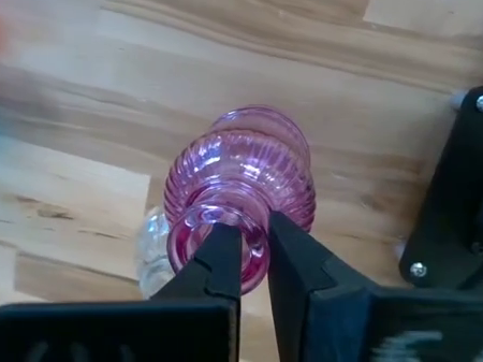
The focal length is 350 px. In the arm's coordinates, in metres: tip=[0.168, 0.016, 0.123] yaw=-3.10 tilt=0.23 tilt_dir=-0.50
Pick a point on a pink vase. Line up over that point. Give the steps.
Pink vase: pixel (240, 193)
Where the gripper would land: (253, 229)
Offset right in the image ≈ -0.005 m
Offset up in the image ≈ 0.010 m
Image right, in the arm's axes = (cos(yaw), sin(yaw)) = (cos(-3.10), sin(-3.10)) = (-0.999, -0.042)
Image up, in the arm's axes = (-sin(yaw), cos(yaw)) = (0.042, -0.999)
Move = offset right × image right + offset up × image up = -0.005 × (-0.999, -0.042) + 0.010 × (0.042, -0.999) = (0.005, -0.010) m
Goal = tip + move = (0.168, 0.016) + (0.005, -0.010) = (0.173, 0.006) m
Distance to move = √(0.005² + (-0.010)²) = 0.011 m
Lined up before moving (within 0.02 m)? 0.011 < 0.02, so yes
